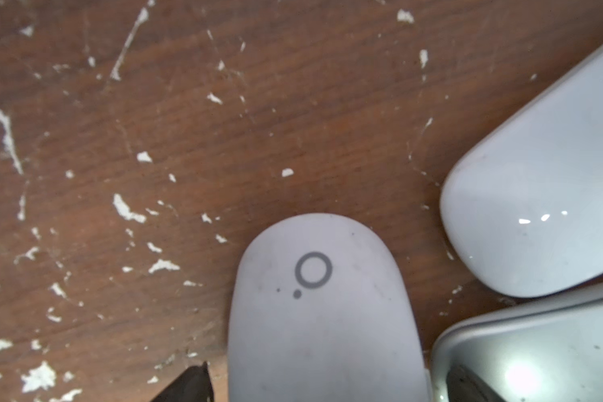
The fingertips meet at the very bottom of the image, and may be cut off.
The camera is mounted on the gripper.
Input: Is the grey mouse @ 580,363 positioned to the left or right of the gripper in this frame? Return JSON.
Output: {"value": "right"}
